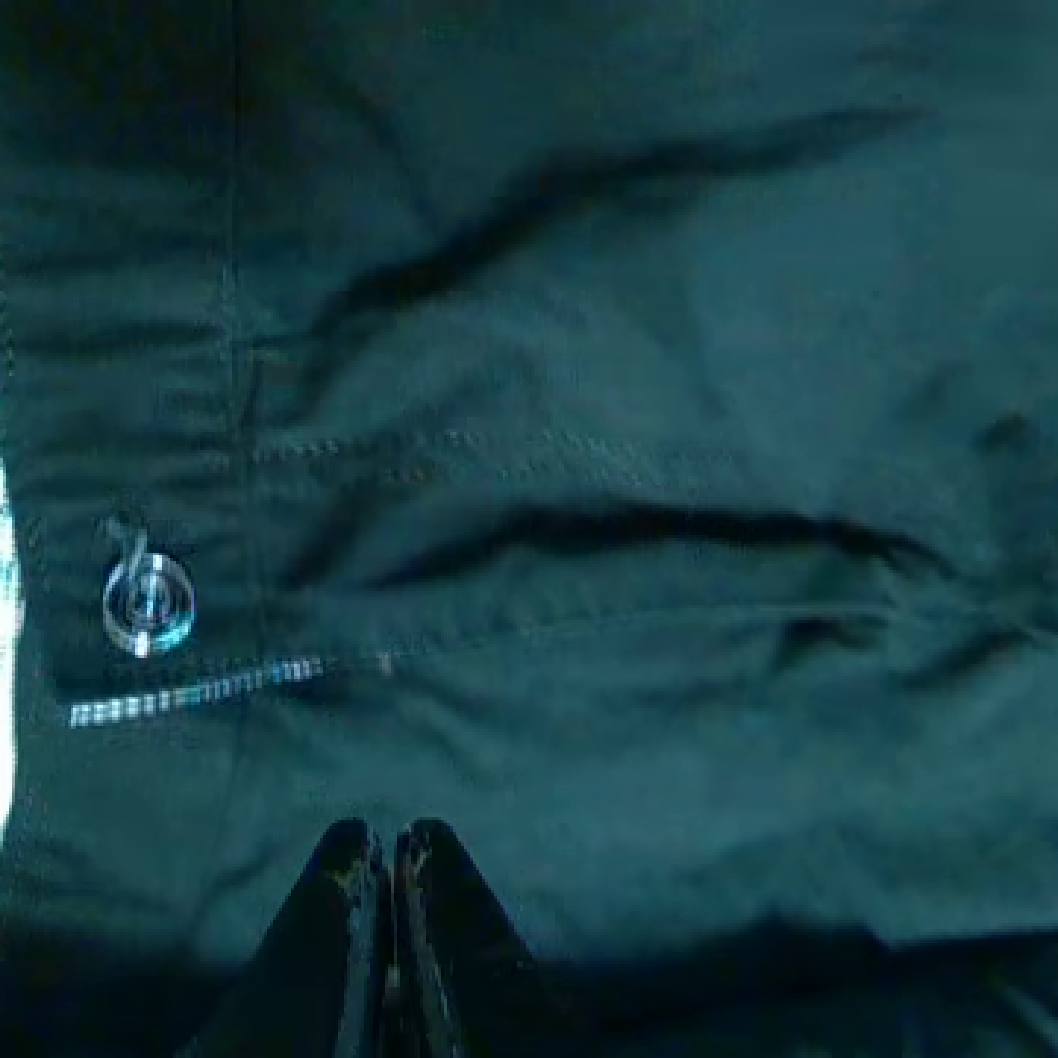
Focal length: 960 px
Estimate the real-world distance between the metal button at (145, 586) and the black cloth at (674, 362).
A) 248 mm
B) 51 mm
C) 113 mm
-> C
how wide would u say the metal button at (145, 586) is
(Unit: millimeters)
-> 16 mm
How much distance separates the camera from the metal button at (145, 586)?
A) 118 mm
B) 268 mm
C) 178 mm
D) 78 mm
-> C
